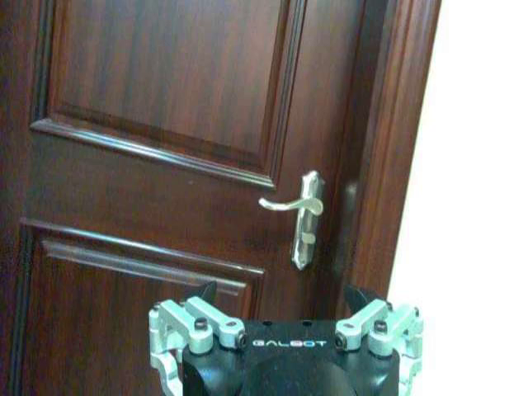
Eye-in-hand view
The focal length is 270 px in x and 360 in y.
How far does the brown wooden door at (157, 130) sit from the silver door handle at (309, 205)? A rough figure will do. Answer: 303 millimetres
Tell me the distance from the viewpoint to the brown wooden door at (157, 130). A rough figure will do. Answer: 501 millimetres
